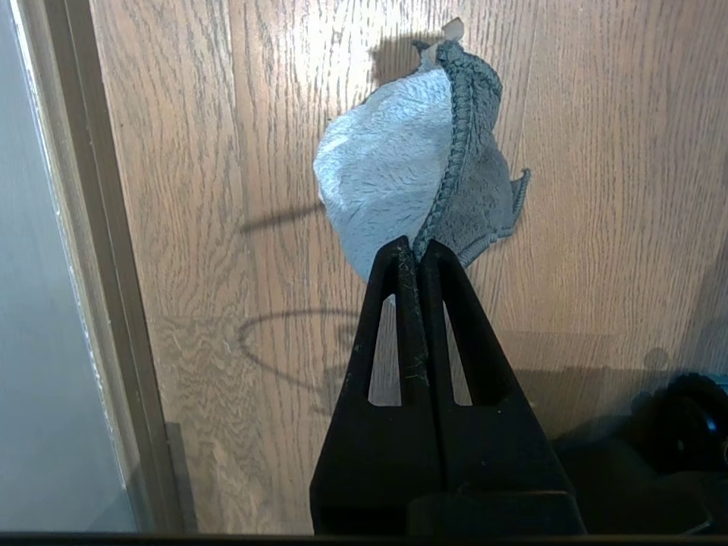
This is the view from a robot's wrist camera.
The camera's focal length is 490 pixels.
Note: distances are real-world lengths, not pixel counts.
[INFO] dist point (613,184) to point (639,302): 13.7 cm.
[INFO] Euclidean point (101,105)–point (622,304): 55.1 cm.
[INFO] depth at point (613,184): 46.7 cm.
